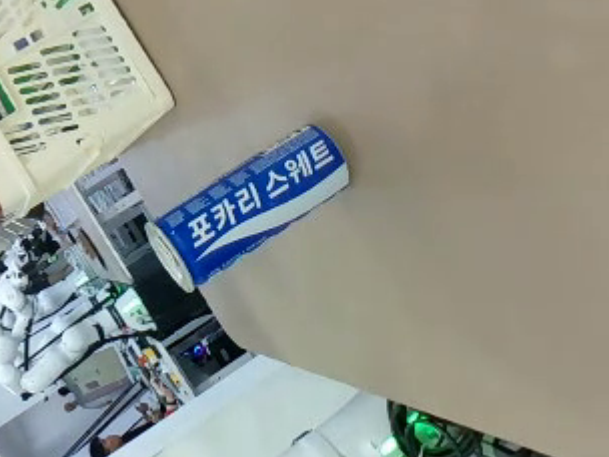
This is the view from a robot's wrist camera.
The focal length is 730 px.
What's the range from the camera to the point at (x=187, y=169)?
Its depth is about 31.3 in.
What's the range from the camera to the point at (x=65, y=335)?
Its depth is about 125.1 in.
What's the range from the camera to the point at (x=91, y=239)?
Its depth is about 133.8 in.
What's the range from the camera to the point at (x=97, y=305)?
Its depth is about 134.1 in.
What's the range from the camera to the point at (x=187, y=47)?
Its depth is about 23.8 in.
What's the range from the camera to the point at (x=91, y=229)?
Its depth is about 128.4 in.
